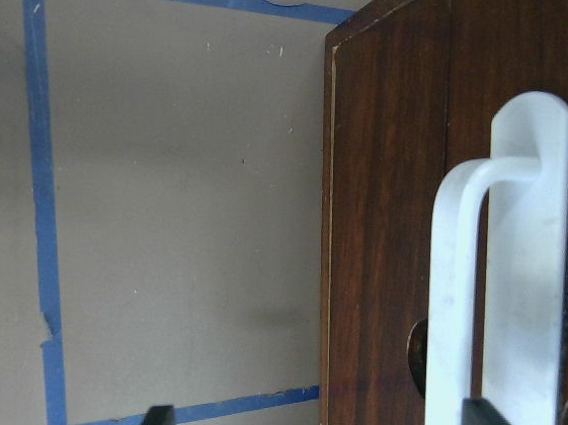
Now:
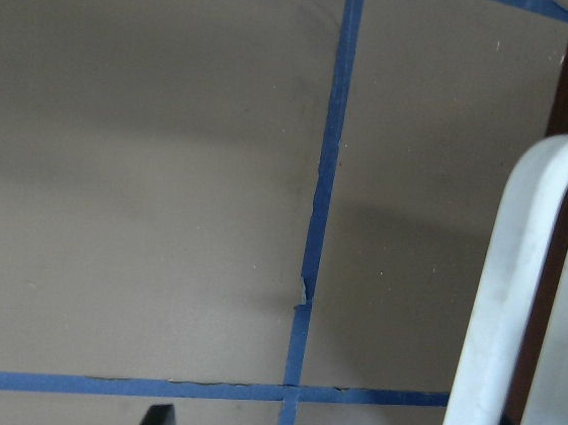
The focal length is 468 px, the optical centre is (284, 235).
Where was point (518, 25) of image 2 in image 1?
[226, 25]
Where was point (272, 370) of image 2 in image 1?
[32, 416]
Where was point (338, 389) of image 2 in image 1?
[114, 420]
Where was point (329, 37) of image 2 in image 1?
[13, 62]
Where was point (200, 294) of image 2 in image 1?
out of view
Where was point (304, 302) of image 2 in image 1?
[50, 337]
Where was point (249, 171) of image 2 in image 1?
out of view
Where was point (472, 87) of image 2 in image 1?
[190, 91]
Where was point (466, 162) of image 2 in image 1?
[202, 165]
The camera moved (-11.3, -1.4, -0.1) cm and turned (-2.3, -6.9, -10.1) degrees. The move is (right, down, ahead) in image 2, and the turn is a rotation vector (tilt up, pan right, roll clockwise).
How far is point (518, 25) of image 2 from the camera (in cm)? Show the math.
Match in image 1: (226, 25)
Lens distortion: small
With the camera's turn undone = (226, 25) rotated by (2.3, 6.9, 10.1) degrees = (322, 1)
Shift in x = 322 - 518 = -196 px
Pixels from centre = 322 - 284 = 38 px
Depth = (focal length × move right - pixels from centre × move ahead) / shift = (468 × (-11.3) - 38 × (-0.1)) / (-196) = (-5288.4 - (-3.8)) / (-196) = -5284.6 / (-196) = 27.0 cm
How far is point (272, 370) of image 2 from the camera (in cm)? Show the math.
Match in image 1: (32, 416)
Lens distortion: small
With the camera's turn undone = (32, 416) rotated by (2.3, 6.9, 10.1) degrees = (79, 346)
Shift in x = 79 - 272 = -193 px
Pixels from centre = 79 - 284 = -205 px
Depth = (focal length × move right - pixels from centre × move ahead) / shift = (468 × (-11.3) - (-205) × (-0.1)) / (-193) = (-5288.4 - 20.5) / (-193) = -5308.9 / (-193) = 27.5 cm
